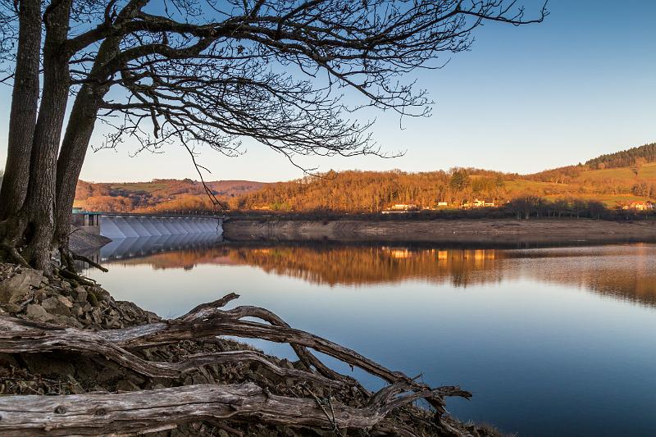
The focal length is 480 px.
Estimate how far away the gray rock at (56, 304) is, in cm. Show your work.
Edge pixels: (41, 304), (72, 306)
Real size ≈ 35.3 cm
Apparent size = sqrt((72 - 41)^2 + (306 - 304)^2) = 31 px
Depth = focal length * real size / apparent size = 480 * 35.3 / 31 = 546.6 cm
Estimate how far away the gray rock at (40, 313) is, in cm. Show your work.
Edge pixels: (25, 313), (51, 316)
Real size ≈ 27.2 cm
Apparent size = sqrt((51 - 25)^2 + (316 - 313)^2) = 26 px
Depth = focal length * real size / apparent size = 480 * 27.2 / 26 = 502.2 cm
